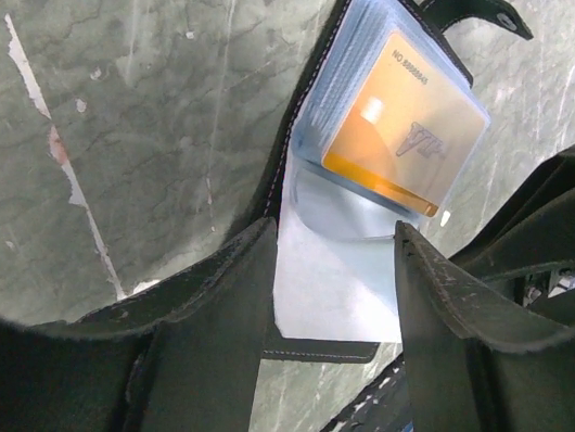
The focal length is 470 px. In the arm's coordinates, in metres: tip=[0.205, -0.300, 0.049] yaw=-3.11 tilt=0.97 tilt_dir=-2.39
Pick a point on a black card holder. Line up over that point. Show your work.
Black card holder: pixel (458, 2)
Going straight down, the gripper lands at: (268, 201)
Error right in the picture ≈ 0.093 m
Error up in the picture ≈ 0.072 m
Picture right, in the arm's axes = (cos(yaw), sin(yaw)) = (cos(-3.11), sin(-3.11)) = (-1.000, -0.032)
Picture up, in the arm's axes = (-sin(yaw), cos(yaw)) = (0.032, -1.000)
Move = error right · picture right + error up · picture up = 0.093 · (-1.000, -0.032) + 0.072 · (0.032, -1.000) = (-0.091, -0.075) m
New position = tip + move = (0.205, -0.300) + (-0.091, -0.075) = (0.114, -0.375) m
Length of the move = √((-0.091)² + (-0.075)²) = 0.118 m
Lined up before the move (within 0.02 m)? 0.118 ≥ 0.02, so no
